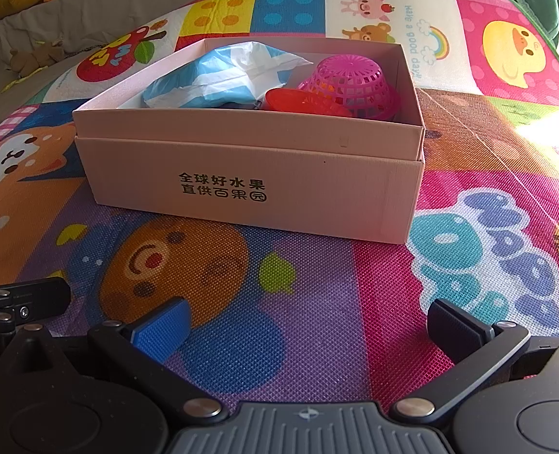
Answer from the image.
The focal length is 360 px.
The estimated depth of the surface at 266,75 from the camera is 25 centimeters.
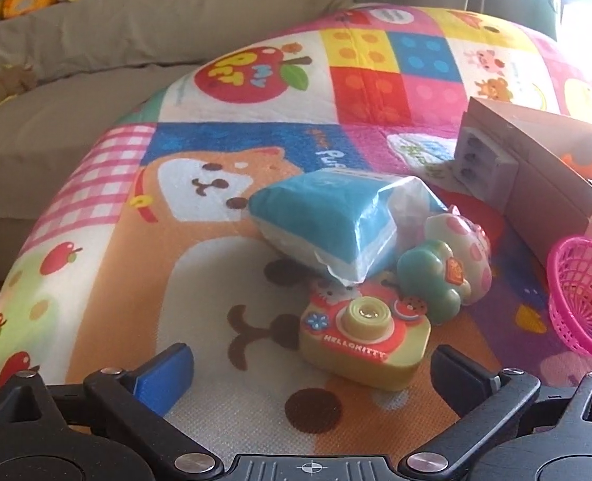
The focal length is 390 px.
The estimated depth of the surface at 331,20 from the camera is 54 centimeters.
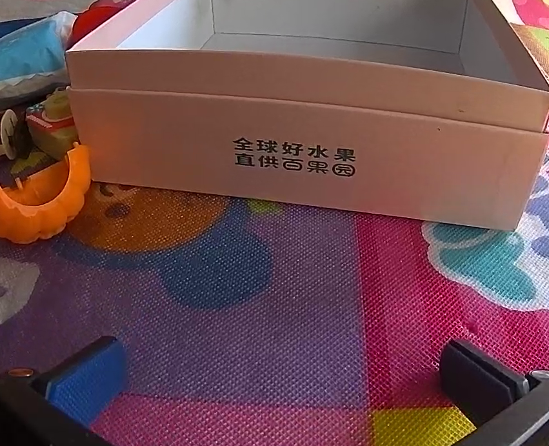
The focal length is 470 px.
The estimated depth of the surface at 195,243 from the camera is 19 centimeters.
